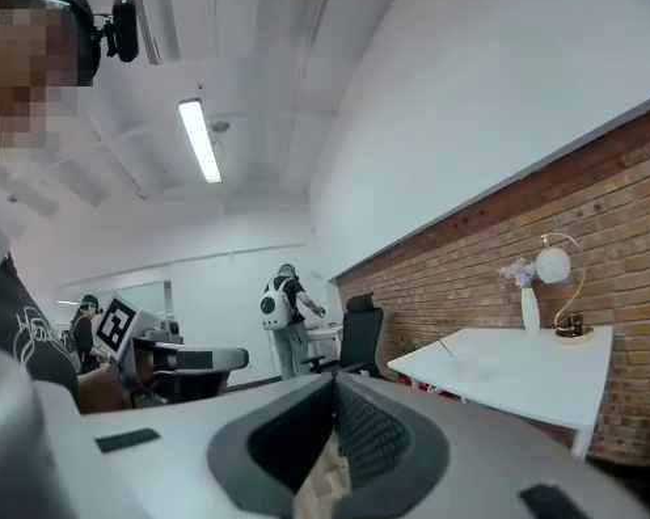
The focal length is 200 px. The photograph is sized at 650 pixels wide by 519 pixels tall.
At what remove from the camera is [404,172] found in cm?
124.4

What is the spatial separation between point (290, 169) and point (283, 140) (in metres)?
0.625

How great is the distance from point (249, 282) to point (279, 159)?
6.278 feet

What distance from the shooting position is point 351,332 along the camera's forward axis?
1718mm

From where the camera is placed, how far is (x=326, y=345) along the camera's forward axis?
2.908 m

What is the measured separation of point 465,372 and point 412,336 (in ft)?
3.637

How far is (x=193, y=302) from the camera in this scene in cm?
273.3

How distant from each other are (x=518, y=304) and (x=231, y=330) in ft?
10.698

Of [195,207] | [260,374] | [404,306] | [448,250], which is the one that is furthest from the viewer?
[195,207]

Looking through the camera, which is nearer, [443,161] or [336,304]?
[443,161]

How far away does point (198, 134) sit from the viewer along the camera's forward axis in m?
1.651

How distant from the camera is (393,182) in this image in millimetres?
1363

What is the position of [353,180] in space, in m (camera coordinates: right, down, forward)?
(0.278, -0.804, 1.937)

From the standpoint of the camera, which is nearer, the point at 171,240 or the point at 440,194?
the point at 440,194

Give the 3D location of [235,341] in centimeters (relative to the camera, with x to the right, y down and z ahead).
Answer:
(-137.9, 122.6, 273.7)

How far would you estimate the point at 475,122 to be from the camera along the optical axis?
27.64 inches

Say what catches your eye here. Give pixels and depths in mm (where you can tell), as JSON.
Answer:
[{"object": "container", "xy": [472, 363], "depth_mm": 482}, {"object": "spoon", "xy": [446, 349]}]

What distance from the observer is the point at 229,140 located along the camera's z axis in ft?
7.362
